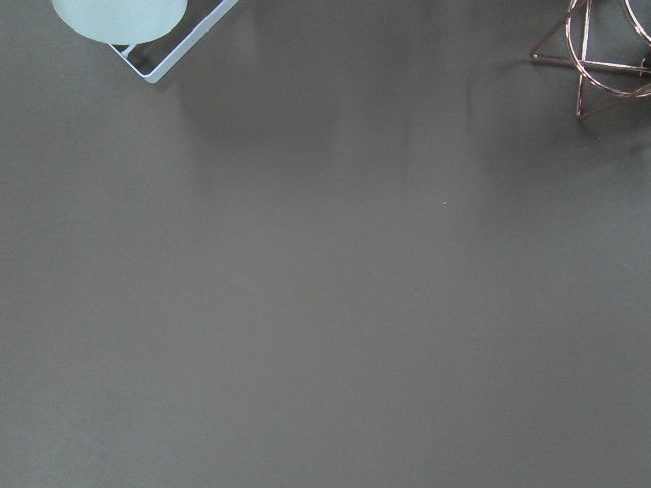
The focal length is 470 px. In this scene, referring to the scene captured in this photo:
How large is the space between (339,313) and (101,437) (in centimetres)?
20.4

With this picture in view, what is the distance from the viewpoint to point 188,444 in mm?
361

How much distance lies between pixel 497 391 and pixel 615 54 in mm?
279

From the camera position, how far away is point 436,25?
0.365 meters

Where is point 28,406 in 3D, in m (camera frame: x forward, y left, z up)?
(0.359, 0.226, -0.122)

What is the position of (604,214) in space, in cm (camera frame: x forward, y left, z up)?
(36.7, -21.6, 2.5)

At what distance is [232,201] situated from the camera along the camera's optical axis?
0.362m

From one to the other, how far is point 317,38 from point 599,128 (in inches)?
9.03

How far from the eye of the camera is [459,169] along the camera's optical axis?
1.197 ft

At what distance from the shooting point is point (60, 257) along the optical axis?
360mm

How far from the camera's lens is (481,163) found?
1.198ft

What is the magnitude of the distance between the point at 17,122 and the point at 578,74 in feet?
1.421

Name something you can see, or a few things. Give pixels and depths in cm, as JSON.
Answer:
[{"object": "basket", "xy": [600, 50], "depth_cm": 36.8}]

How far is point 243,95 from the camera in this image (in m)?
0.363

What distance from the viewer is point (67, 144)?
14.18 inches
